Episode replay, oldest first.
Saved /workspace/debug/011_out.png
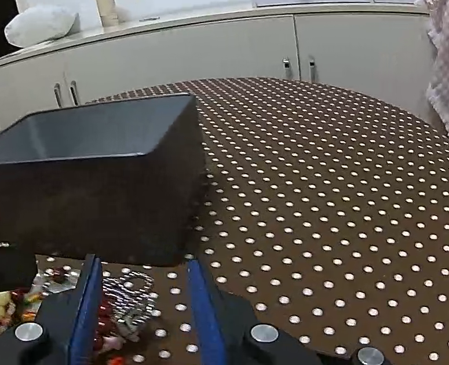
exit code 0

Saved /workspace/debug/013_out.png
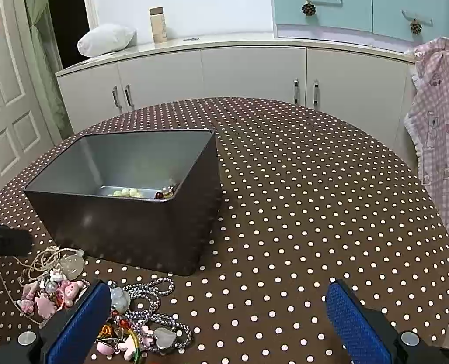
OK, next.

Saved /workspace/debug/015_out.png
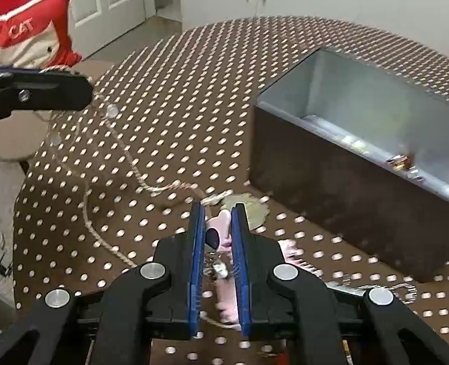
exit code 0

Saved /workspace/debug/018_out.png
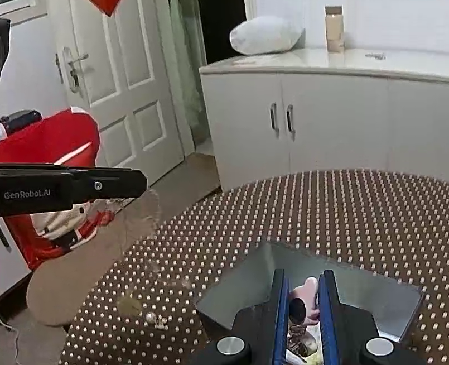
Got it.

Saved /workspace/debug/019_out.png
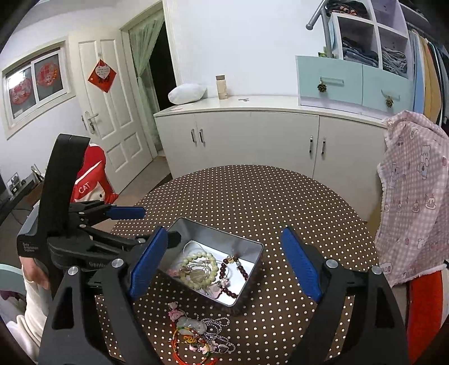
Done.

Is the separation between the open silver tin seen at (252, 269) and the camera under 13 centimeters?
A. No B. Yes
A
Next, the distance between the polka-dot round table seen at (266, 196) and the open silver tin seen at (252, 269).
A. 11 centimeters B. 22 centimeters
B
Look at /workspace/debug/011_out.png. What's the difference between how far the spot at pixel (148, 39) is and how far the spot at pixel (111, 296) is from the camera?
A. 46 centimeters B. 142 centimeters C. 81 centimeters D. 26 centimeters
C
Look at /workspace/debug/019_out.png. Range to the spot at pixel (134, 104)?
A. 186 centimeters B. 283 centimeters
A
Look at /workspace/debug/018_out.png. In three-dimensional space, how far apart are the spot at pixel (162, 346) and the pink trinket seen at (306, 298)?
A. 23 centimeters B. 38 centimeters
A
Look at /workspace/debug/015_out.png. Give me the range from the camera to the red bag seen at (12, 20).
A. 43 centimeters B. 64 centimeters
B
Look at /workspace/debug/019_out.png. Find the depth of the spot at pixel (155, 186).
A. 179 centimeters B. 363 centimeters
A
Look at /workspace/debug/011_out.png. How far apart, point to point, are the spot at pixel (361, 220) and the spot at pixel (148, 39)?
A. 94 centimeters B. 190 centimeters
A
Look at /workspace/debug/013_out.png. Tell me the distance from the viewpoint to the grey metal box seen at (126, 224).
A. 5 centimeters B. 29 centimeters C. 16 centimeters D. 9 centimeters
C
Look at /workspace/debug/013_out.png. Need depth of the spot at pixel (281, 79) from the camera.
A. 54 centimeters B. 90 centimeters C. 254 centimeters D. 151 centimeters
B
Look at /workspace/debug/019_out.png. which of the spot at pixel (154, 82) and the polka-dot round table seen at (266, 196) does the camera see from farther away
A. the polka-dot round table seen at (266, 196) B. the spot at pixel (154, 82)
B
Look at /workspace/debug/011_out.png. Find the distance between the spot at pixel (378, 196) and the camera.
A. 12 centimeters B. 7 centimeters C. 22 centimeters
C
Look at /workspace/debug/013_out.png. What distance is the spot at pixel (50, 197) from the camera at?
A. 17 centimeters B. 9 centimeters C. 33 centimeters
A
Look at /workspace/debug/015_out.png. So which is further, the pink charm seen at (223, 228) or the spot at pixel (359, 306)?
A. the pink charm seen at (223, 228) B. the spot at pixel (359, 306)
A
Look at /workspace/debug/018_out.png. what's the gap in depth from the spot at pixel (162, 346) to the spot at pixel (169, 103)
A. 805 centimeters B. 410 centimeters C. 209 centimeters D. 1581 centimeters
C
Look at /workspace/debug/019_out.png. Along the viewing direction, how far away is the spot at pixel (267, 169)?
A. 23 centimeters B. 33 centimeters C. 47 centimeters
C
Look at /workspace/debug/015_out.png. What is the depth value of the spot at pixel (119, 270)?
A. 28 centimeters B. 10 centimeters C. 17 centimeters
C
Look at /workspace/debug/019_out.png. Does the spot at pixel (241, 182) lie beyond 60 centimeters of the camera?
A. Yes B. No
B
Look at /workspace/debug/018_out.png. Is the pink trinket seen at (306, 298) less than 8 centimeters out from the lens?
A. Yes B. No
B
